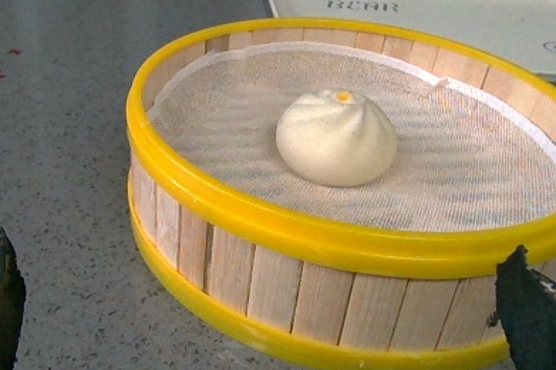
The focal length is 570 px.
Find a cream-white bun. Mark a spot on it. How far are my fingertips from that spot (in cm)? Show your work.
Where the fingertips would meet: at (254, 280), depth: about 10.2 cm
Cream-white bun: at (336, 138), depth: about 25.7 cm
Ahead = object depth - fingertip depth = 25.7 - 10.2 = 15.5 cm
Right of the fingertips: about 5.1 cm
Down from the fingertips: about -3.1 cm
Distance = sqrt(ahead^2 + right^2 + down^2) = sqrt(15.5^2 + 5.1^2 + (-3.1)^2) = 16.6 cm
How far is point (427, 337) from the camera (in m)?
0.201
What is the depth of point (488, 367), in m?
0.217
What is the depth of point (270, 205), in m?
0.191
